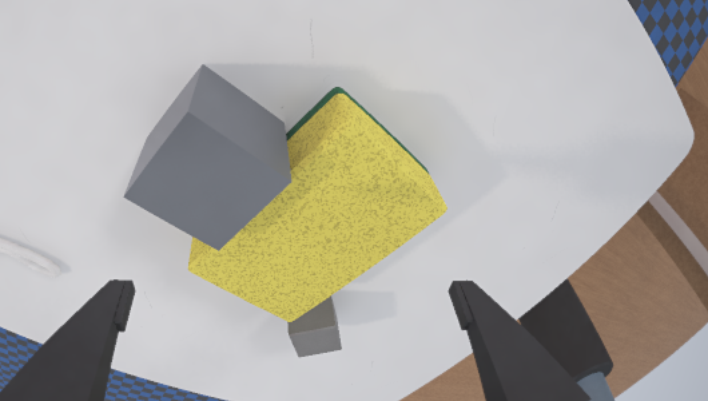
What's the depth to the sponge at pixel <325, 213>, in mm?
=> 182 mm.
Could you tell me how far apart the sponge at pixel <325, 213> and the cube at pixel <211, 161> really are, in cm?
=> 5.8 cm.
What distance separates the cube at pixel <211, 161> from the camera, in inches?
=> 5.6 in.
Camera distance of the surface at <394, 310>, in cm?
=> 29.5 cm.
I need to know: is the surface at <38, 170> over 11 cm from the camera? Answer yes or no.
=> Yes.
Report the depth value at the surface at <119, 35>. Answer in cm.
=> 14.6 cm.
